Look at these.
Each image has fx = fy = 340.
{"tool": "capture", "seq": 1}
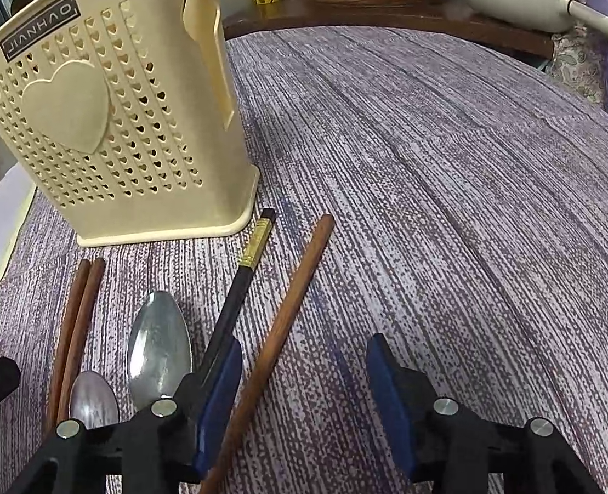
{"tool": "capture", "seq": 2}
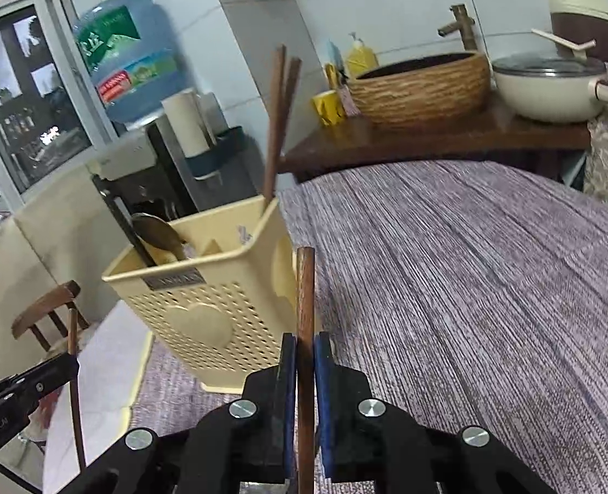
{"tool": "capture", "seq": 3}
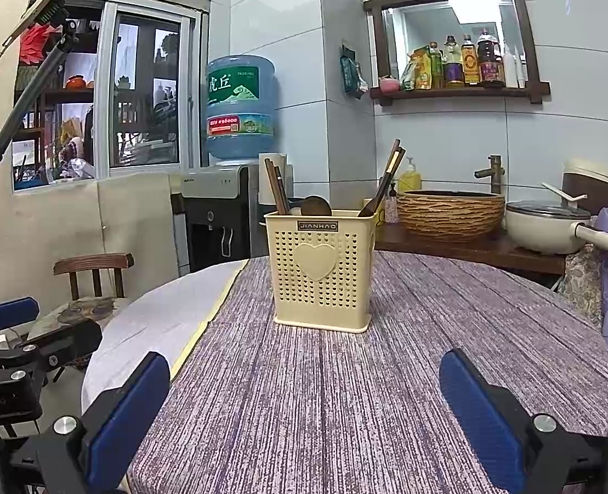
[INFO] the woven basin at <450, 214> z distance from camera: 913 millimeters
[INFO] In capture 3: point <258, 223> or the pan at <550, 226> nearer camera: the pan at <550, 226>
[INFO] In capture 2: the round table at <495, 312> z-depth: 260 millimeters
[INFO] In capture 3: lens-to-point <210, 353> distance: 386 millimeters
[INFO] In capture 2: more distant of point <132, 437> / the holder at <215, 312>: the holder at <215, 312>
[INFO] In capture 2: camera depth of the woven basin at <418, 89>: 632 millimeters
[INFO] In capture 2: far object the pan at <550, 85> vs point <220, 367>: the pan at <550, 85>
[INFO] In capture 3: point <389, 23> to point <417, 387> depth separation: 956 millimeters
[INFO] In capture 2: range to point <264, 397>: 86 millimeters
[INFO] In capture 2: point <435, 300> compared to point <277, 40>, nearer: point <435, 300>
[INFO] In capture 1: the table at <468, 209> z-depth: 174 millimeters
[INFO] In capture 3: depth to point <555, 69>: 902 millimeters
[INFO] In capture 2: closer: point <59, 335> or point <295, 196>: point <295, 196>
